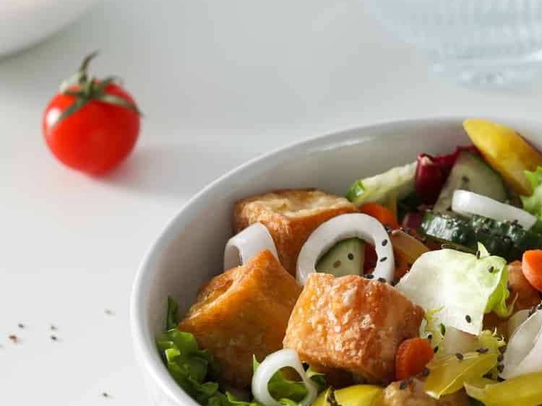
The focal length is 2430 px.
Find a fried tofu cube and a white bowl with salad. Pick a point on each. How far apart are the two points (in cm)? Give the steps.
Fried tofu cube: at (352, 326), depth ≈ 57.7 cm
White bowl with salad: at (444, 353), depth ≈ 58.8 cm
Offset in the image plane ≈ 2.3 cm
Depth offset = 58.8 - 57.7 = 1.1 cm
Straight-line distance = sqrt(offset in the image plane^2 + depth offset^2) = sqrt(2.3^2 + 1.1^2) = 2.5 cm
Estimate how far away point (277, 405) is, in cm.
58.4
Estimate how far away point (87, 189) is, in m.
0.78
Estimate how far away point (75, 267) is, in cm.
74.3
